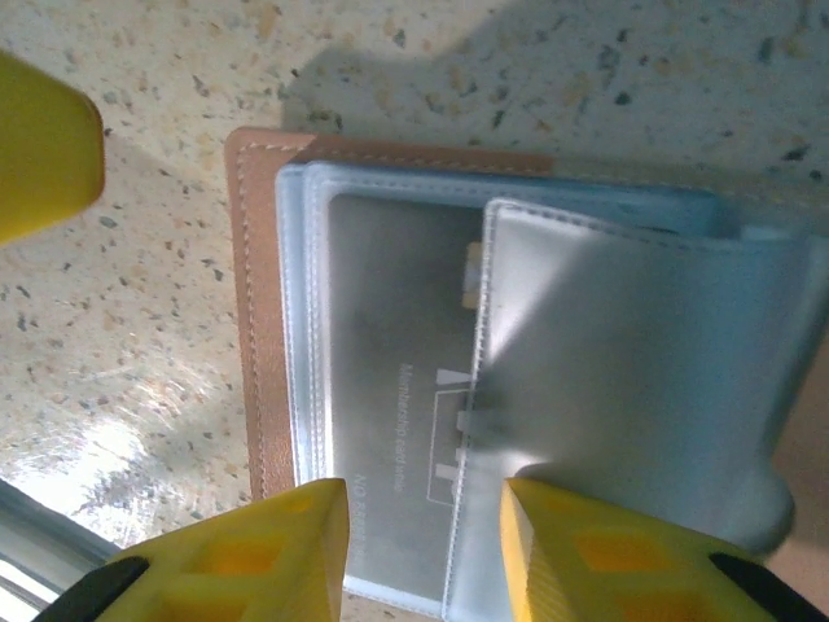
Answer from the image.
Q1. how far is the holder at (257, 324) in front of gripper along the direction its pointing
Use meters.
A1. around 0.030 m

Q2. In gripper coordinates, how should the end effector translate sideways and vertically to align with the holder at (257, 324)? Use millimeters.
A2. left 36 mm, up 21 mm

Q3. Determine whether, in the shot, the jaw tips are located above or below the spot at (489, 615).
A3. above

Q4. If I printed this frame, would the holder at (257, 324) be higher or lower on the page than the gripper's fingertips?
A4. higher

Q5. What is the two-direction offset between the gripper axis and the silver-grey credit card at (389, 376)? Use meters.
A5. left 0.006 m, up 0.022 m

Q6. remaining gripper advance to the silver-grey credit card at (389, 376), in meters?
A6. around 0.009 m

